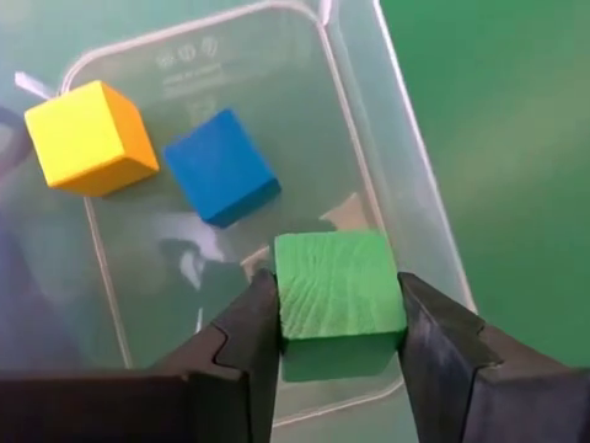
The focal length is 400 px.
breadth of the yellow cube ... 4.1 centimetres
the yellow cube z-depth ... 14.2 centimetres
